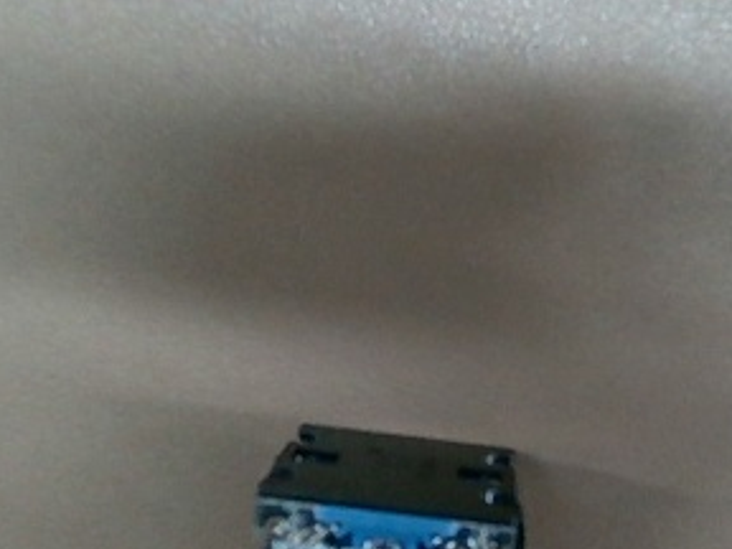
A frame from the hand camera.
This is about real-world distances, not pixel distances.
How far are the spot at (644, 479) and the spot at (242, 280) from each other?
Straight line: 6.5 centimetres.
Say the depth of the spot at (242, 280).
It's roughly 14.1 centimetres from the lens.
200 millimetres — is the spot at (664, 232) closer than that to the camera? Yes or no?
Yes
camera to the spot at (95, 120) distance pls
I'd say 14.0 centimetres.
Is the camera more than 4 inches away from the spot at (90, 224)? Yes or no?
Yes
